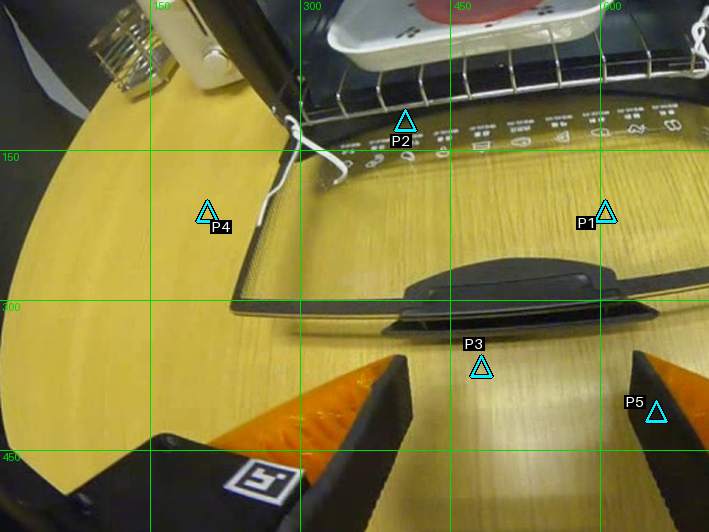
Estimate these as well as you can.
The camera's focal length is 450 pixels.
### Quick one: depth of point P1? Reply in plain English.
It's 7 inches away.

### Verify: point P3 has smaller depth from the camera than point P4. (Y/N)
Y.

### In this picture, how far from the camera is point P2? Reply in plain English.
Approximately 9 inches.

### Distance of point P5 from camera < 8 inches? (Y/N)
Y.

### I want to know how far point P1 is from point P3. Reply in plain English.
4 inches

